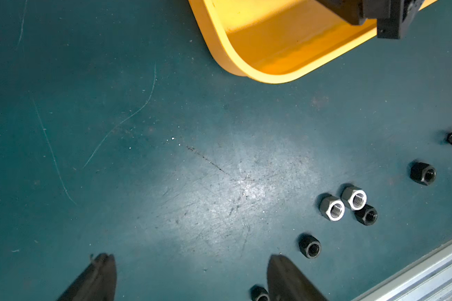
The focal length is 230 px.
After a 9.2 inches push forward along its pointing axis, is the end effector still shy of the small black nut at (367,214)?
No
right shift needed to reach the small black nut at (367,214)?
Yes
